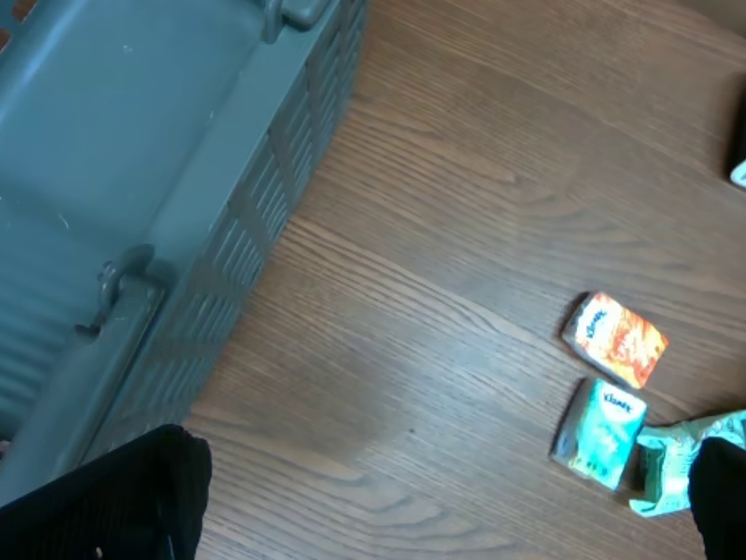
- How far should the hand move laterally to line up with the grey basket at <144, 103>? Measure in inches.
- left by 9.2 in
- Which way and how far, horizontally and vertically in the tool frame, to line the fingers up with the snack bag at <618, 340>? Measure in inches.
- right by 5.6 in, then down by 6.3 in
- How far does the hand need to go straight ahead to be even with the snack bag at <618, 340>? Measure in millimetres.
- 285 mm
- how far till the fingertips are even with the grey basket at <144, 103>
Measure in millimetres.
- 342 mm
